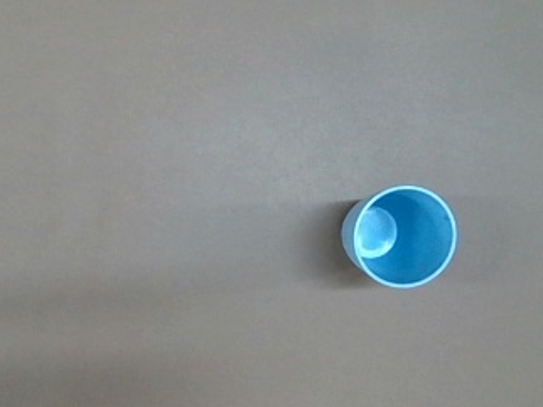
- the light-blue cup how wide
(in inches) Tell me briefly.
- Looks like 3.6 inches.
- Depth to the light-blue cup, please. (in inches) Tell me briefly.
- Around 23.6 inches.
